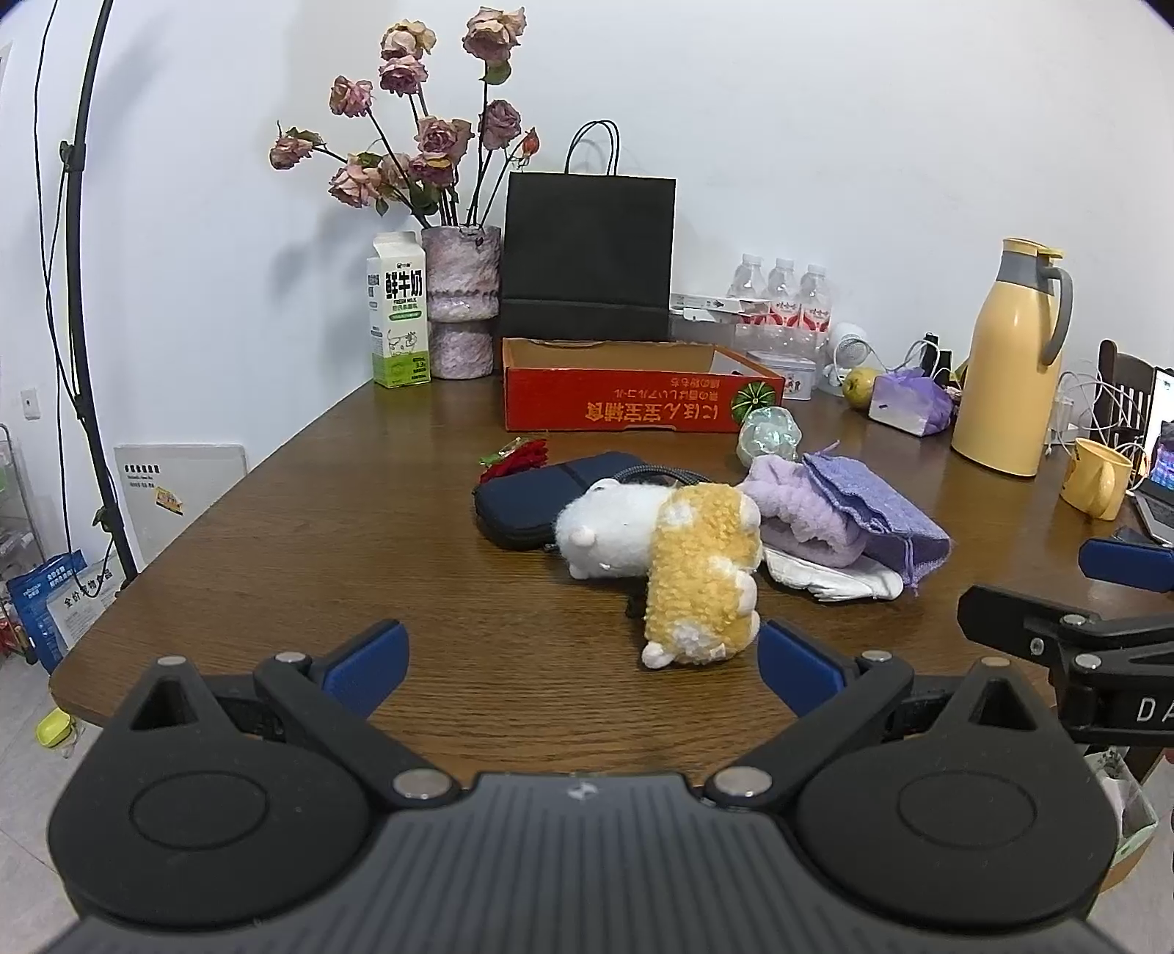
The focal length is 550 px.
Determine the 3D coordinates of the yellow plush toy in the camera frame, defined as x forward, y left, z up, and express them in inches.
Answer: [10.6, -2.4, -1.2]
